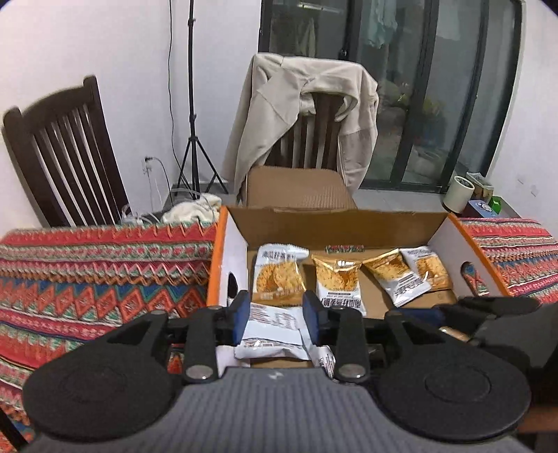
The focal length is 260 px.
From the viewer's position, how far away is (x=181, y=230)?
36.1cm

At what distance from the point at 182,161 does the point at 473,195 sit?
2.264 meters

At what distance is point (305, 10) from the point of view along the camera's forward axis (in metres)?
1.187

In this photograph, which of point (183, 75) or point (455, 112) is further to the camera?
point (455, 112)

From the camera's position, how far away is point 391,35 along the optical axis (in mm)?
1273

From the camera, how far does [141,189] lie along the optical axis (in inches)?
44.41

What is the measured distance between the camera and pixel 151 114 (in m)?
1.054

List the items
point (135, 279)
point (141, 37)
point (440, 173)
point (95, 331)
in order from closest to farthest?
point (95, 331) → point (135, 279) → point (141, 37) → point (440, 173)

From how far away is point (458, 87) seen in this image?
57.96 inches

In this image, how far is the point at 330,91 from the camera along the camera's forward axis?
2.743ft

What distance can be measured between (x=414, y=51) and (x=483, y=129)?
3.586 feet

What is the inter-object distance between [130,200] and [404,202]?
1871 mm

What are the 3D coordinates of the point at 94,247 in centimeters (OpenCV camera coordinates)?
(-27.0, 2.3, 31.8)

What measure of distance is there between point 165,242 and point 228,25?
135.9 cm

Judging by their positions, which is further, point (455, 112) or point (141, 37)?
point (455, 112)

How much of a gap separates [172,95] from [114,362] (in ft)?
4.829

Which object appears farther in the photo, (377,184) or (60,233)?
(377,184)

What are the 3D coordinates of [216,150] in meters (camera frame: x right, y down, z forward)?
(-0.370, -0.502, 1.507)

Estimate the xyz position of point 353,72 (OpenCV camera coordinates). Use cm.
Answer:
(28.1, -58.8, 80.1)

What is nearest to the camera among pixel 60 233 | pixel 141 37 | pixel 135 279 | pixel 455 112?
pixel 135 279

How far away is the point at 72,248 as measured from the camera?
12.16 inches

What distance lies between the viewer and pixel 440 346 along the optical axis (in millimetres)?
61

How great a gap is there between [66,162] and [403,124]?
2.041 metres
